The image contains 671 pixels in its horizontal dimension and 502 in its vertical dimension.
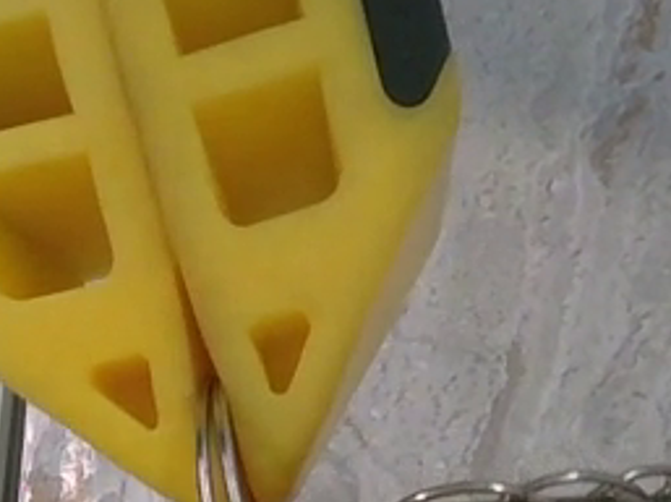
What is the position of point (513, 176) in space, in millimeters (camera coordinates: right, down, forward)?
(52, -21, 301)

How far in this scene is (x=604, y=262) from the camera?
0.283m

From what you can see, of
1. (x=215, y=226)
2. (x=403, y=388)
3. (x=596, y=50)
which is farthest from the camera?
(x=596, y=50)

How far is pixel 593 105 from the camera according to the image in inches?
12.30

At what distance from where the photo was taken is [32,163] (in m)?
0.080

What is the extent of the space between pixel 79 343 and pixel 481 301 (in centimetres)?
20.7

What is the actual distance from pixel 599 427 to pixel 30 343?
0.661ft

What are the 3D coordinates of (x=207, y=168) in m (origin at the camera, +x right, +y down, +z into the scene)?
(-0.010, -0.006, 0.081)

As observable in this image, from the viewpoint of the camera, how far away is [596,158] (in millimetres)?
302

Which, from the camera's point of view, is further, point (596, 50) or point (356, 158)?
point (596, 50)

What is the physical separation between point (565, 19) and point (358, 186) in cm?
26.9

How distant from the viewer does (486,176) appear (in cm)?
30.2

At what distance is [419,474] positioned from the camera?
253 mm

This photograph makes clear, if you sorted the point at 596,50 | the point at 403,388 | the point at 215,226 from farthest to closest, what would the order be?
the point at 596,50 > the point at 403,388 > the point at 215,226

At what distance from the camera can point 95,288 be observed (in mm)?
81

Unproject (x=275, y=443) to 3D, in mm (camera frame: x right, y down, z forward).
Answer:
(-5, 16, 85)

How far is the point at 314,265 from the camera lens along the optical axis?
0.082 m

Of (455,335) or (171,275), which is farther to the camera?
(455,335)

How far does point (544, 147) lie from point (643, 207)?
3.4cm

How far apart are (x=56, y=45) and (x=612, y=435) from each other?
20.6cm

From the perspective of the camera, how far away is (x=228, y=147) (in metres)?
0.085
